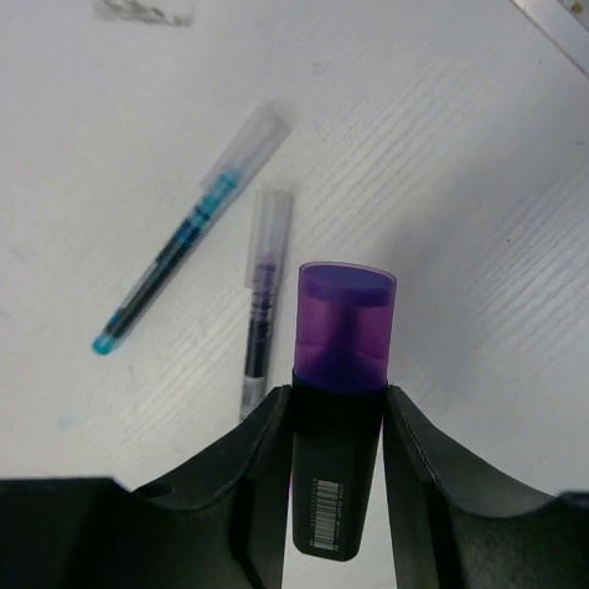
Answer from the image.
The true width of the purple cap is 25 mm.
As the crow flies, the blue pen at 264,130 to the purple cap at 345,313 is 110 mm.
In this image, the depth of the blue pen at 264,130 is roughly 201 mm.
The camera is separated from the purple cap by 127 mm.
